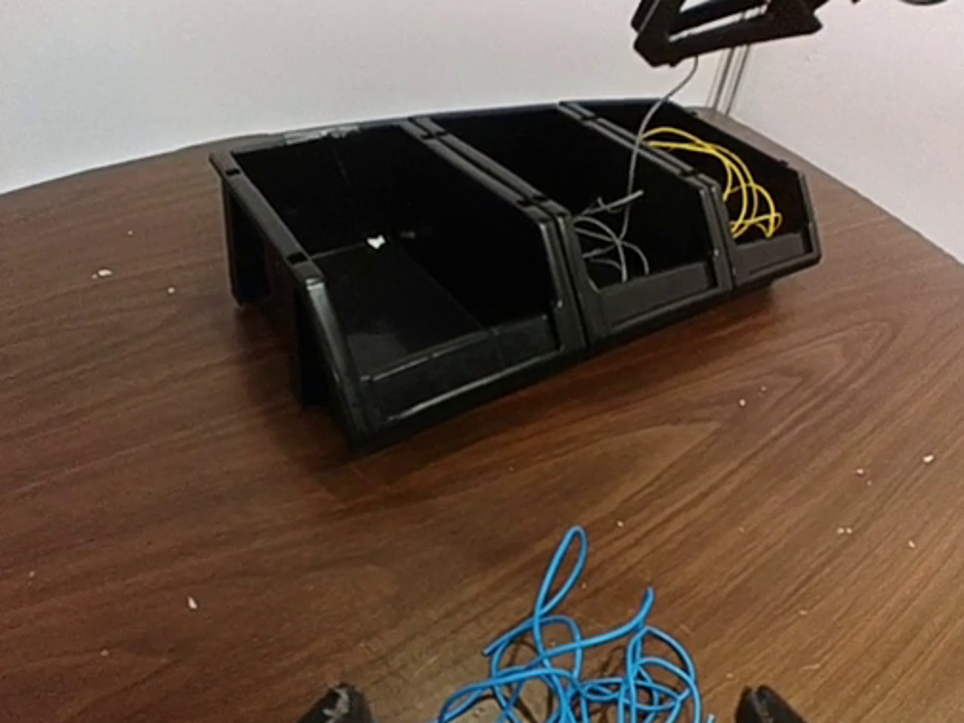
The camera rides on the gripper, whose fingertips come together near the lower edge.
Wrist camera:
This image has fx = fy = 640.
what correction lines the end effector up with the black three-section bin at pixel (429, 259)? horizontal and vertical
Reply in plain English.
Lining up the fingers on the black three-section bin means moving them 7.5 cm left and 0.2 cm up.
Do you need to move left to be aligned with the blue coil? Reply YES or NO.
NO.
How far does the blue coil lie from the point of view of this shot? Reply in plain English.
Judging by eye, the blue coil is 20.8 cm from the camera.
